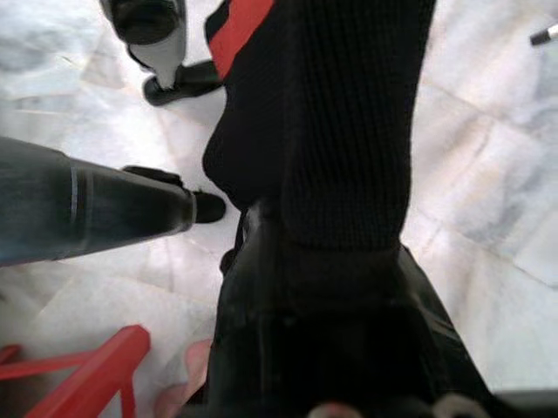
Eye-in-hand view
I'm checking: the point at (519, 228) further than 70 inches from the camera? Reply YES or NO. NO
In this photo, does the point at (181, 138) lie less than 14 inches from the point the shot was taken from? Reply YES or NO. NO
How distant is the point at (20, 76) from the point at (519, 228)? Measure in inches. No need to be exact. ~45 inches
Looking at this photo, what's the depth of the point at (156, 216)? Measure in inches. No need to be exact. ~14 inches
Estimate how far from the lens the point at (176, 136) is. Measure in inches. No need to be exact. ~30 inches
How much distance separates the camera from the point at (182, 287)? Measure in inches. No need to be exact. ~30 inches
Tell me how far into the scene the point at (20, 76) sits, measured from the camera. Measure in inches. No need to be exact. ~29 inches
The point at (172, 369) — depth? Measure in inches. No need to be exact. ~31 inches
